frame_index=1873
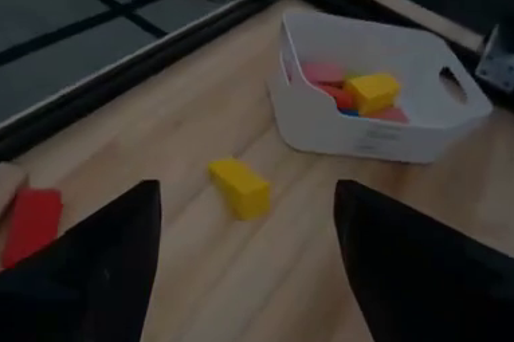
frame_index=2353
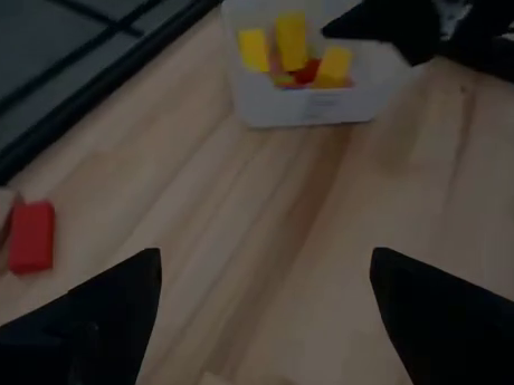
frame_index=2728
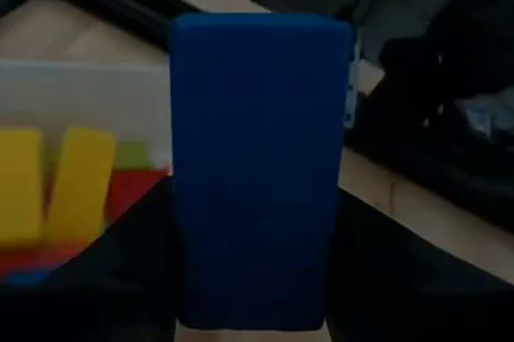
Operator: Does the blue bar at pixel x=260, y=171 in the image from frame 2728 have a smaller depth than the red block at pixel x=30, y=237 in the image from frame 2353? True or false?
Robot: True.
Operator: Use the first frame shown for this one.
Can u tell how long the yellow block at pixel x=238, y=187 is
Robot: 2 inches.
